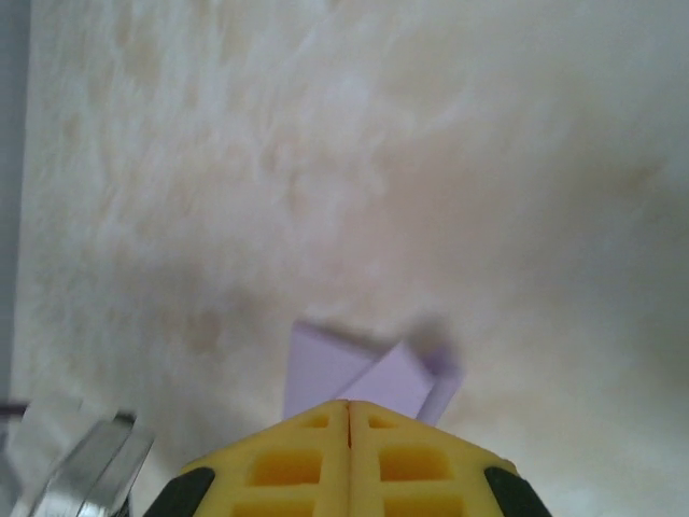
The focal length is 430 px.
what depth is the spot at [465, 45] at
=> ~14.1 centimetres
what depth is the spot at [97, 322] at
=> ~37.1 centimetres
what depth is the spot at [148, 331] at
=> ~30.1 centimetres
